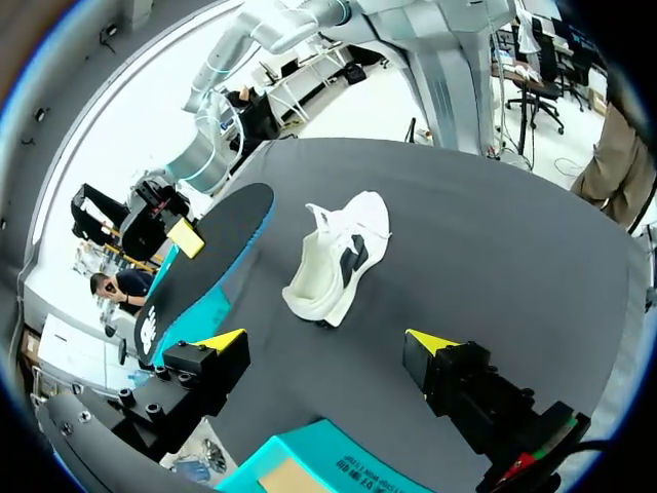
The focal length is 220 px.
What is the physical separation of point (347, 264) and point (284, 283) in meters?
0.20

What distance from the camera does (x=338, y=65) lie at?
9.433 feet

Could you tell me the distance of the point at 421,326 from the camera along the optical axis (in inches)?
12.61

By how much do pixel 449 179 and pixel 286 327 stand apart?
0.49 metres

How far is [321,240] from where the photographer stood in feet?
1.07

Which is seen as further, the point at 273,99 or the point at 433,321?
the point at 273,99

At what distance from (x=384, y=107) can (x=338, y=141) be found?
192.3cm

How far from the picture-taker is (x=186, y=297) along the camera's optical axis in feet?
0.54

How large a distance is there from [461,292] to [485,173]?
0.28 m

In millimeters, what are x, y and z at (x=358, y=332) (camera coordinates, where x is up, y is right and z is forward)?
(-144, 57, 368)

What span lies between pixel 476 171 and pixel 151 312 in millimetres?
627

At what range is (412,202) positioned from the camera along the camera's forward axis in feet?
1.43

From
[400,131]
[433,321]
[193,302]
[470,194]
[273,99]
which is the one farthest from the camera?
[273,99]

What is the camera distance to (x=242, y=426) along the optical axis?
1.190ft

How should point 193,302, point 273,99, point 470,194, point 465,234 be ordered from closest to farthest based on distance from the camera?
point 193,302 → point 465,234 → point 470,194 → point 273,99

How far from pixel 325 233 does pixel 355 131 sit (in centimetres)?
208.5

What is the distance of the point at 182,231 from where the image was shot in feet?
0.61

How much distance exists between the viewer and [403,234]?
413mm

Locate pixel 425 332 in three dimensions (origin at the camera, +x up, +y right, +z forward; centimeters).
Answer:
(-13.2, 16.2, 31.2)

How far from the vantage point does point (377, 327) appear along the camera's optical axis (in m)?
0.36

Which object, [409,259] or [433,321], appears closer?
[433,321]

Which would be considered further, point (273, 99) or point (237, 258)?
point (273, 99)

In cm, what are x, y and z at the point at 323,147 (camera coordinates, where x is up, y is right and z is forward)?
(37.2, -1.0, 71.2)
